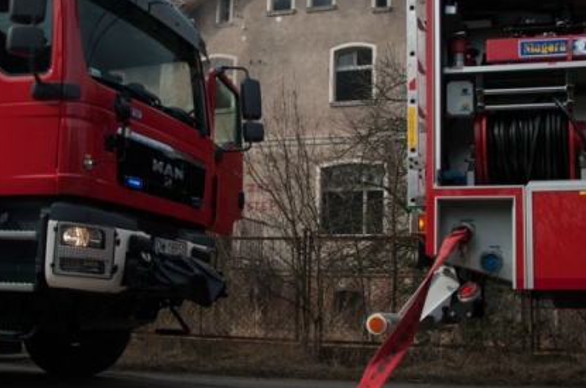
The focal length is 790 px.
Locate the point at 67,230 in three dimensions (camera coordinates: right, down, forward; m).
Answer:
(-1.47, 0.24, 5.13)

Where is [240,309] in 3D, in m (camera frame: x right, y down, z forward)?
(-0.65, 1.44, 9.90)

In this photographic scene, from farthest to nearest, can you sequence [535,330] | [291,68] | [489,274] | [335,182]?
[291,68], [335,182], [535,330], [489,274]

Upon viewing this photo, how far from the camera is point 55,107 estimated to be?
5.25 metres

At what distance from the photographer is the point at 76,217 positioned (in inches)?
204

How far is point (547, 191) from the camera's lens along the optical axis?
16.1ft

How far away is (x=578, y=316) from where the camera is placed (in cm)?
859

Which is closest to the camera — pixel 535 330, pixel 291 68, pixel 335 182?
pixel 535 330

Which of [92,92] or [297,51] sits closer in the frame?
[92,92]

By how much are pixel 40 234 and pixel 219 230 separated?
2.31 meters

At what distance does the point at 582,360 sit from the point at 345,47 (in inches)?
535

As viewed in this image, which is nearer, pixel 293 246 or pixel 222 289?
pixel 222 289

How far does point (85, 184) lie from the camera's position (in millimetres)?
5270

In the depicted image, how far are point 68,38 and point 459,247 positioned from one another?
118 inches

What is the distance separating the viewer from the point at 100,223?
5.31 meters

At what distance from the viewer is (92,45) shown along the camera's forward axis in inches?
221

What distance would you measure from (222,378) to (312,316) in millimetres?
1588

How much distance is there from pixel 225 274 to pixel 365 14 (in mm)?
12315

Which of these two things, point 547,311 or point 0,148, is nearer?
point 0,148

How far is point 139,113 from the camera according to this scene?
5873mm

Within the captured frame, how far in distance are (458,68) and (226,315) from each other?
5536mm

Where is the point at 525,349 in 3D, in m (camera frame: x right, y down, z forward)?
(2.56, 1.70, 8.73)

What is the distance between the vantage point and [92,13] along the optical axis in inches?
224
